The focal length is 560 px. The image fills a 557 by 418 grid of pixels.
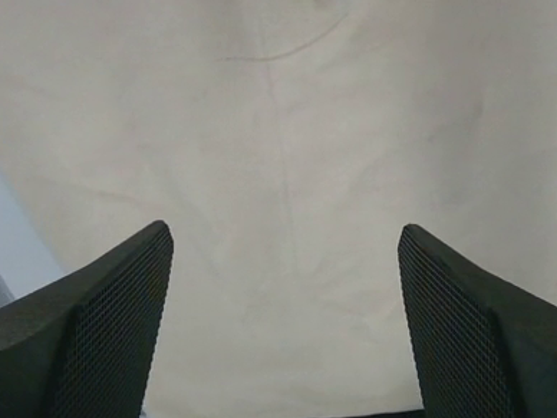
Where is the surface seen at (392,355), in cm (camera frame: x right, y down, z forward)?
(7.2, 9.2, 36.2)

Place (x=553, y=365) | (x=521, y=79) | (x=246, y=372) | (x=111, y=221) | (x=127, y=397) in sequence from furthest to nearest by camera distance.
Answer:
(x=246, y=372)
(x=111, y=221)
(x=521, y=79)
(x=127, y=397)
(x=553, y=365)

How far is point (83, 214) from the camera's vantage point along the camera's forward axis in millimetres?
307

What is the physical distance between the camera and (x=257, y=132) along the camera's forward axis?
268 mm

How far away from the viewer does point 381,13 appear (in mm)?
229

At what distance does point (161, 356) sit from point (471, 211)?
0.217m

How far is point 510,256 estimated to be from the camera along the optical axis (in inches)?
12.04

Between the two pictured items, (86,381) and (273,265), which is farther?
(273,265)

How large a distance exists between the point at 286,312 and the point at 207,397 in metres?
0.103

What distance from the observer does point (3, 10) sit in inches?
9.41

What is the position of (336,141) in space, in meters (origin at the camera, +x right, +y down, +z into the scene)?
(0.028, -0.033, 0.268)

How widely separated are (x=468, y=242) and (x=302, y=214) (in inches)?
3.58

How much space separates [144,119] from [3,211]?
0.354 ft

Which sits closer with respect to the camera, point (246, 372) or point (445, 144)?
point (445, 144)

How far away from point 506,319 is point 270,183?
206 mm

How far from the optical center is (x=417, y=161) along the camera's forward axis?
273 millimetres

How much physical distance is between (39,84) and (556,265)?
284mm

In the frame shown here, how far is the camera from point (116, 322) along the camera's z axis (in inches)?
4.22

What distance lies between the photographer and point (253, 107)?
260 mm

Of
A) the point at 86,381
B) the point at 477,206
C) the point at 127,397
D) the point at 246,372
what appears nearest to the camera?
the point at 86,381

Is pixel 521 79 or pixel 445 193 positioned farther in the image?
pixel 445 193

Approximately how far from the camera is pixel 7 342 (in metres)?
0.076

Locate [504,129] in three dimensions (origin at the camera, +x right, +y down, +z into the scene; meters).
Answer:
(0.106, -0.037, 0.259)
